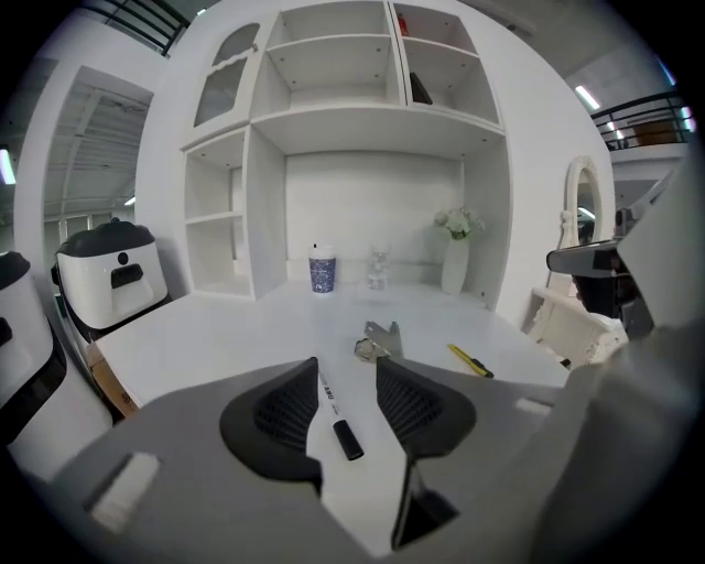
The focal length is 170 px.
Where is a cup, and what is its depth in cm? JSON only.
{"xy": [322, 257], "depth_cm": 45.6}
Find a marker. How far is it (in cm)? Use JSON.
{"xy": [338, 420], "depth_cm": 14.9}
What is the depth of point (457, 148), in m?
0.404
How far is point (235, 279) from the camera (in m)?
0.604
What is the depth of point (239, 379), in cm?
6.3
